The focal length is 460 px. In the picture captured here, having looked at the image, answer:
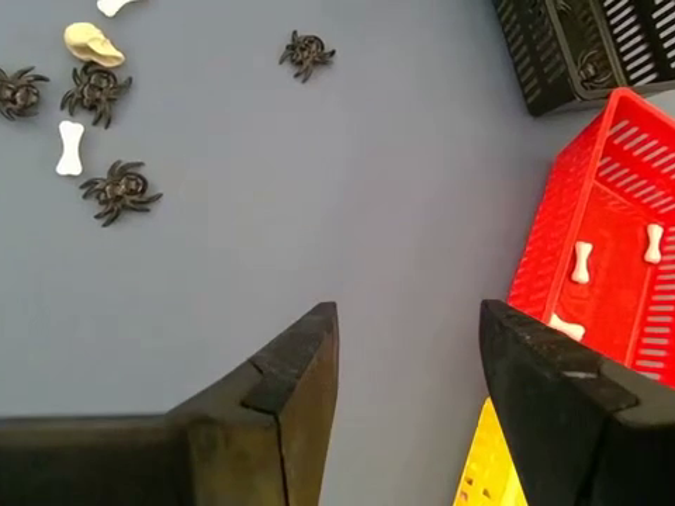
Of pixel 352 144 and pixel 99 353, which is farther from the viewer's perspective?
pixel 352 144

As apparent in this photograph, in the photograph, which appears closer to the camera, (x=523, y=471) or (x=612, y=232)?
(x=523, y=471)

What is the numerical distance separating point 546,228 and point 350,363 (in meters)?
0.126

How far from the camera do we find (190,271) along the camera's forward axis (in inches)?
8.58

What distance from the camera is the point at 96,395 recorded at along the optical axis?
0.199m

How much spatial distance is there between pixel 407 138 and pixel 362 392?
0.460 feet

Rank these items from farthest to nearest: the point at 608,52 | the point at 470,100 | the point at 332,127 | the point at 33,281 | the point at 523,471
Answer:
the point at 608,52 → the point at 470,100 → the point at 332,127 → the point at 33,281 → the point at 523,471

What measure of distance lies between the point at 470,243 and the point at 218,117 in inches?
5.91

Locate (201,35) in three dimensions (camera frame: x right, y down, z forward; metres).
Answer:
(-0.070, -0.113, 0.241)

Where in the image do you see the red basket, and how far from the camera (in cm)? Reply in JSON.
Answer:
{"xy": [647, 274], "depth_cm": 27.4}

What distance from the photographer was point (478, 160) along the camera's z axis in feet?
0.871

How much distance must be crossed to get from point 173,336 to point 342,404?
3.32 inches

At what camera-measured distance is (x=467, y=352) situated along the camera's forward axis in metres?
0.240

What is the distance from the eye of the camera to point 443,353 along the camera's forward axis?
0.779ft

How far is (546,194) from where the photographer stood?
0.264m

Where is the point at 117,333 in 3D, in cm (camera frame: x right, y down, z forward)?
(-9.6, 3.5, 20.6)

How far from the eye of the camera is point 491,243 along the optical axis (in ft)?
0.841

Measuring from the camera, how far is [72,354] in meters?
0.201
